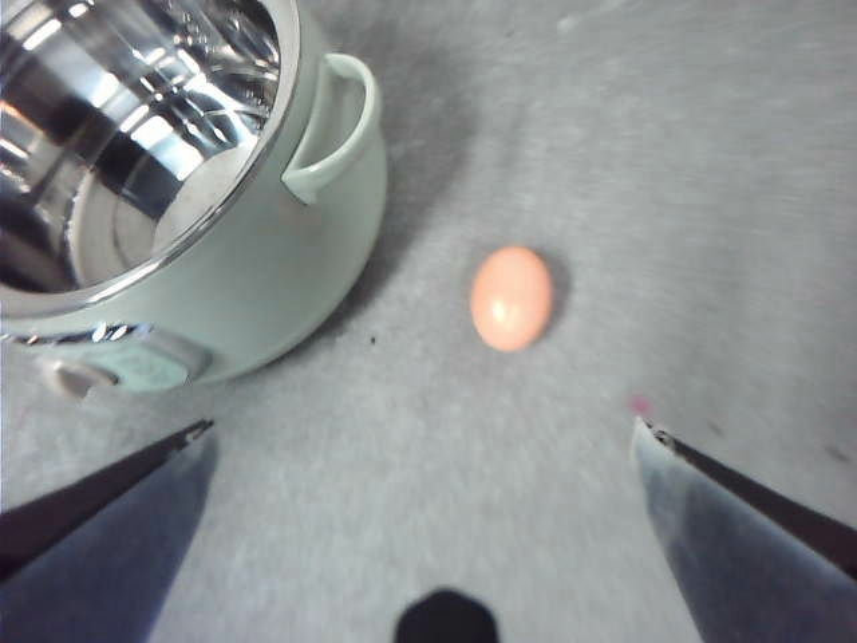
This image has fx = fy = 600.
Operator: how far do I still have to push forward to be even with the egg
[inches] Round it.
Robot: 7
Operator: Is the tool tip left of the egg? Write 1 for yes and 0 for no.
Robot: 1
